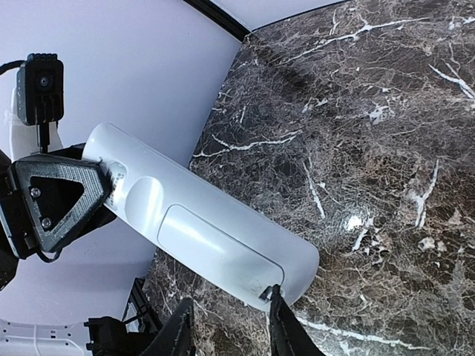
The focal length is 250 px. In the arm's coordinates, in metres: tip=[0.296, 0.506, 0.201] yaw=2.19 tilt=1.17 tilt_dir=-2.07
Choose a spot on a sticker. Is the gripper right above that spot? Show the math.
Sticker: pixel (116, 170)
Spot straight below the gripper: (369, 298)
Gap right in the picture ≈ -0.036 m
Gap up in the picture ≈ 0.061 m
Picture right, in the arm's axes = (cos(yaw), sin(yaw)) = (cos(2.19), sin(2.19)) = (-0.580, 0.814)
Picture up, in the arm's axes = (-sin(yaw), cos(yaw)) = (-0.814, -0.580)
Move = gap right * picture right + gap up * picture up = -0.036 * (-0.580, 0.814) + 0.061 * (-0.814, -0.580) = (-0.029, -0.065) m
New position = tip + move = (0.296, 0.506) + (-0.029, -0.065) = (0.267, 0.441) m
Length of the move = sqrt((-0.029)^2 + (-0.065)^2) = 0.071 m
Lined up (within 0.02 m)? 0.071 >= 0.02, so no
